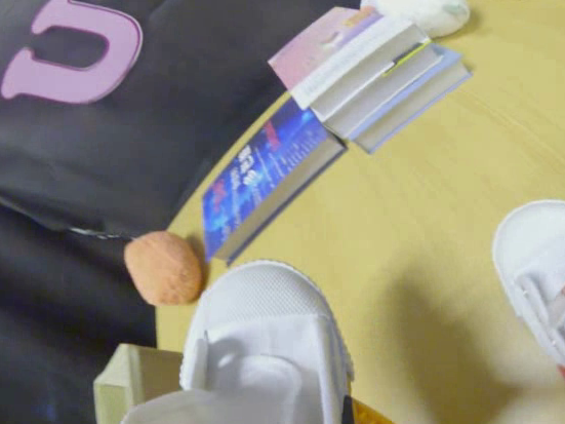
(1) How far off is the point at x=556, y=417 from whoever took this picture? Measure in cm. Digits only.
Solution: 12.8
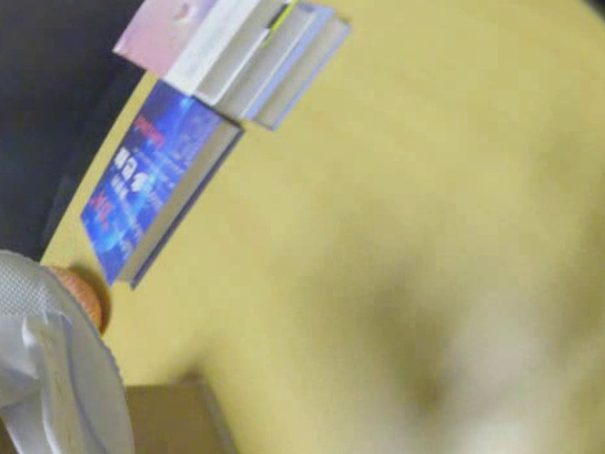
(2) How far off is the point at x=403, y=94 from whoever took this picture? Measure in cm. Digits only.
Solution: 25.6
